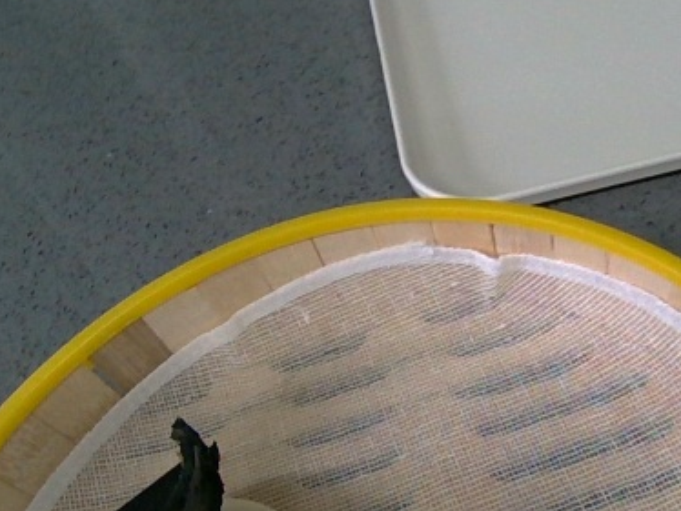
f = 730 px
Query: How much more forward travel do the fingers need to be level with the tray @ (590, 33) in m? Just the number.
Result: 0.292
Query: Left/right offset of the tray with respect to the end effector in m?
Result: 0.060 to the right
